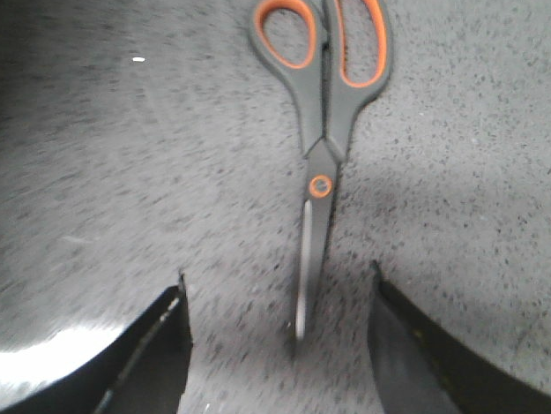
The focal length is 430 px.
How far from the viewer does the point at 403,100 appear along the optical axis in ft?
0.778

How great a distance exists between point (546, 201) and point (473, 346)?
0.290 feet

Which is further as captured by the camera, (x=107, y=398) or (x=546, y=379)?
(x=546, y=379)

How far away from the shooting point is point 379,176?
0.228 meters

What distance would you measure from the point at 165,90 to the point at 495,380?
20.2 centimetres

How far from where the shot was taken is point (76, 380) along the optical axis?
75 millimetres

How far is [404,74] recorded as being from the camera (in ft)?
0.788

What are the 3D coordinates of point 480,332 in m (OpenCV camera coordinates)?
(0.102, 0.062, 0.217)

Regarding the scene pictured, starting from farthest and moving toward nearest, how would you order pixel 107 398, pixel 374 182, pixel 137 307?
pixel 374 182 → pixel 137 307 → pixel 107 398

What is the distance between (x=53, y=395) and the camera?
0.070 m

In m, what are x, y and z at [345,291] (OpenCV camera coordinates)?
(0.035, 0.042, 0.215)

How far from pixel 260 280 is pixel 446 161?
118 millimetres

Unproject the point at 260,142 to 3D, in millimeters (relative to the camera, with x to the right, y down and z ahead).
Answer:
(-8, -34, 226)

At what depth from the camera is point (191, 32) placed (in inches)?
9.23

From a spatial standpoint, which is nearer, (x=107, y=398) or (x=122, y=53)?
(x=107, y=398)

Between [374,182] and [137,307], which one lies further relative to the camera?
[374,182]

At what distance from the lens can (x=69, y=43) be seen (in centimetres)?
22.7

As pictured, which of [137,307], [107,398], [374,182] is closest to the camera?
[107,398]

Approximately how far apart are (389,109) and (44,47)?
7.28 inches

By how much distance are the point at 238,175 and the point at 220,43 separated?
0.245 feet

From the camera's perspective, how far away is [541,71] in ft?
0.819

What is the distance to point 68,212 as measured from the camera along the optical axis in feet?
0.692

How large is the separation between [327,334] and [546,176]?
148mm
